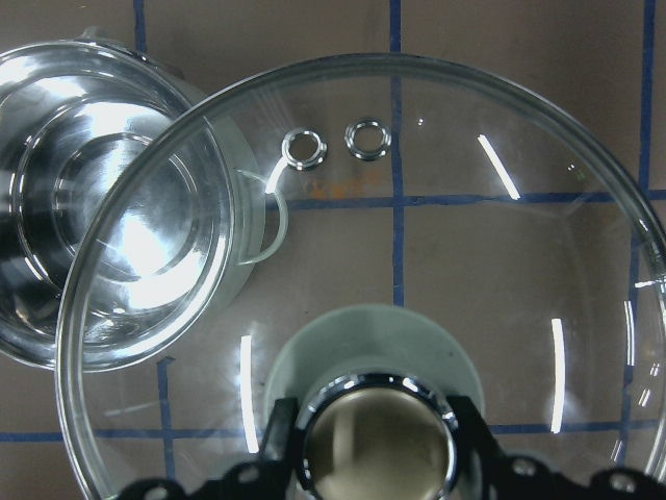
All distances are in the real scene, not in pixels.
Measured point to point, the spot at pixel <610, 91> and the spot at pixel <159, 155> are 43.3 centimeters apart.
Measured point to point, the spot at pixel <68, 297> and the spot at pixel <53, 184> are 30.4 centimeters apart.
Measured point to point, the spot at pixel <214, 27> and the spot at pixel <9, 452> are 49.1 centimeters apart.
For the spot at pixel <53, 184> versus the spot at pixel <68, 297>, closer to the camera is the spot at pixel <68, 297>.
